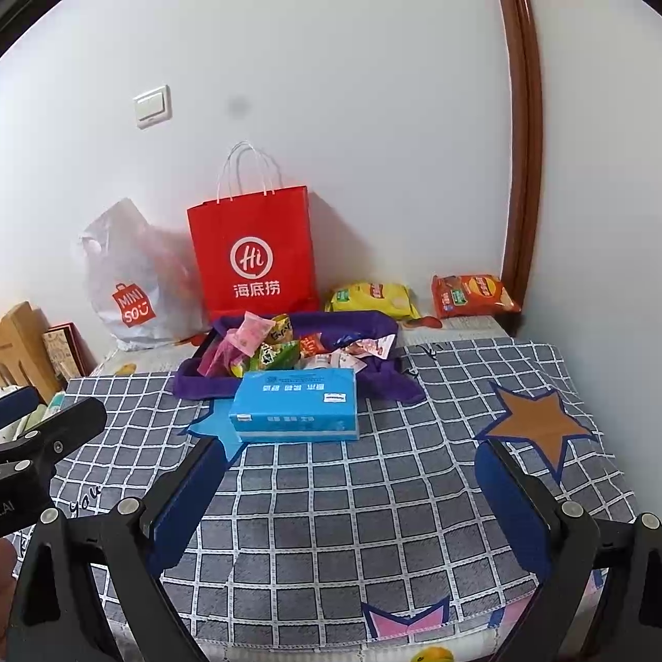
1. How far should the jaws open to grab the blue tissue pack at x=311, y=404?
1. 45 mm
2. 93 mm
2
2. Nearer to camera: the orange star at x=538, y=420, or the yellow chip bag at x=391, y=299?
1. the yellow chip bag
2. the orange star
2
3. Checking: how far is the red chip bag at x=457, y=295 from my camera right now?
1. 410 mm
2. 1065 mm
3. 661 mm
3
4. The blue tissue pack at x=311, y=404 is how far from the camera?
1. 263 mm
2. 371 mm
2
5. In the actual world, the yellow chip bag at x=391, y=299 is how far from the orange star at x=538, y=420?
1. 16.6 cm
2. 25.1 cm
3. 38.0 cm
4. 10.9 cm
3
